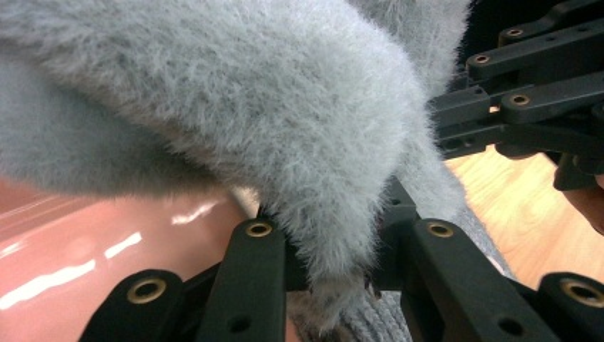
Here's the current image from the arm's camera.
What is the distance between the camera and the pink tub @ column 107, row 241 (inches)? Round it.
10 in
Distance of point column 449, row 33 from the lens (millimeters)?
123 mm
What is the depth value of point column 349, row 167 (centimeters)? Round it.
8 cm
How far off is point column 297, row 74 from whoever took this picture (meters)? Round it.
0.07 m
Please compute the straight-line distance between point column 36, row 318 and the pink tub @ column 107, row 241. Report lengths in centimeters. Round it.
6 cm
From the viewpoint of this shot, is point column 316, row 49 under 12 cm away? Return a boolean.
true
